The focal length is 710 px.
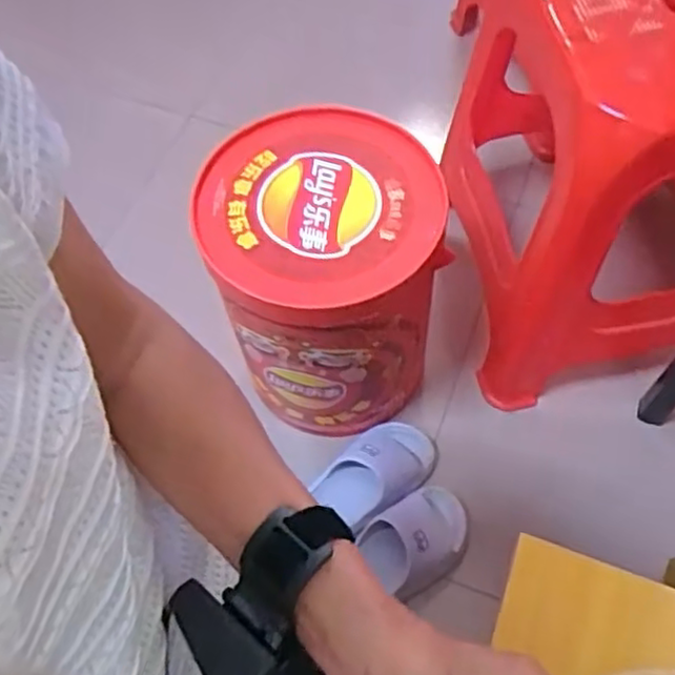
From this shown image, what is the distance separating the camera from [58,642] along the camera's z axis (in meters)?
0.28

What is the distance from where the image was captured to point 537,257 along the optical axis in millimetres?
836

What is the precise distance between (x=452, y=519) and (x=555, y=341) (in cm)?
26.0

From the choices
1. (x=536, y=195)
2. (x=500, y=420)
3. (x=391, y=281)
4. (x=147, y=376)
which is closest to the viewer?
(x=147, y=376)

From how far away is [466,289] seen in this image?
3.141ft

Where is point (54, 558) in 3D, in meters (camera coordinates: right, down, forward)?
(-0.103, 0.081, 0.264)

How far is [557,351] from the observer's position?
0.91 meters

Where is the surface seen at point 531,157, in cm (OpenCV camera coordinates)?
(31.6, -29.4, 115.2)

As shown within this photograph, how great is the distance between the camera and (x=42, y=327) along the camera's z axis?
0.849 ft

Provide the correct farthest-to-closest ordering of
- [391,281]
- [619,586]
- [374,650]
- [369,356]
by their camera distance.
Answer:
[369,356]
[391,281]
[619,586]
[374,650]

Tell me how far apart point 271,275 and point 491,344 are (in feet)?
1.34

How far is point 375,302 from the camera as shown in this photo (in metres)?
0.68

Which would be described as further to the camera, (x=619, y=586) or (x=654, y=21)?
(x=654, y=21)

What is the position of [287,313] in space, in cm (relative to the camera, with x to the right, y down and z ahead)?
(-4.7, -2.2, 67.8)

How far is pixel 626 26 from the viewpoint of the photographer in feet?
2.34

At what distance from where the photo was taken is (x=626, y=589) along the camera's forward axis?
39.5 centimetres

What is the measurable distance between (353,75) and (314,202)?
1.07 meters

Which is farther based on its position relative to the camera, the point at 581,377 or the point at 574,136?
the point at 581,377

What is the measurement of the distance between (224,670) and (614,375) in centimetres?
77.8

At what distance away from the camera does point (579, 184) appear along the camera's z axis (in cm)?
72.5

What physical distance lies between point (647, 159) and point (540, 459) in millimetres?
435

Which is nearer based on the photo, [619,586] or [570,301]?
[619,586]

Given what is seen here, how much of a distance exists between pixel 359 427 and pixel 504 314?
0.24 m
